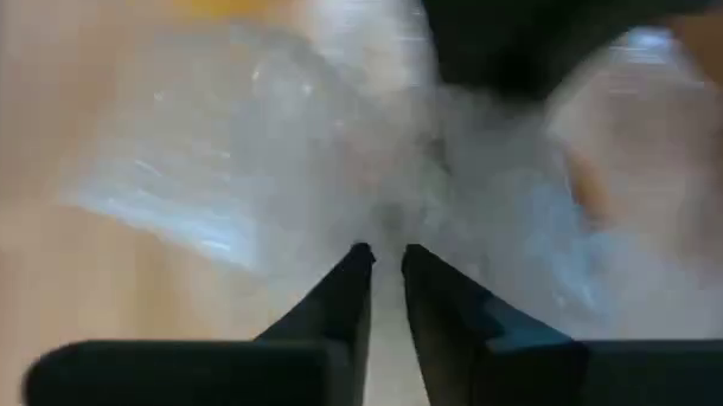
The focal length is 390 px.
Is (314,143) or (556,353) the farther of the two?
(314,143)

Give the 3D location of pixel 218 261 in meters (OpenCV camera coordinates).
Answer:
(-0.070, 0.029, 0.189)

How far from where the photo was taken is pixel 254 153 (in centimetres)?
18.7

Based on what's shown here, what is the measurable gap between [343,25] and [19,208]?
187 millimetres

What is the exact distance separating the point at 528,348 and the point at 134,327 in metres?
0.202

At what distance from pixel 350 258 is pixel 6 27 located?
0.745 ft

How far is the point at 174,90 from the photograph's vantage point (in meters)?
0.191

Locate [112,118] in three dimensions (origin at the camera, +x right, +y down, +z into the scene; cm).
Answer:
(-12.5, -4.2, 19.2)

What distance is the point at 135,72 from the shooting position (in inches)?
7.58

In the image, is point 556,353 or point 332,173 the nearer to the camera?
point 556,353

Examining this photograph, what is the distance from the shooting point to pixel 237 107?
0.190m

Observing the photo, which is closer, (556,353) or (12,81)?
(556,353)

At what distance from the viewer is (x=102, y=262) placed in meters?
0.190

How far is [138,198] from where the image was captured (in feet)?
0.619

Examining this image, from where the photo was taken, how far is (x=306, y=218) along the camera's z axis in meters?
0.186

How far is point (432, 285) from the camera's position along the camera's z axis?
8.0cm
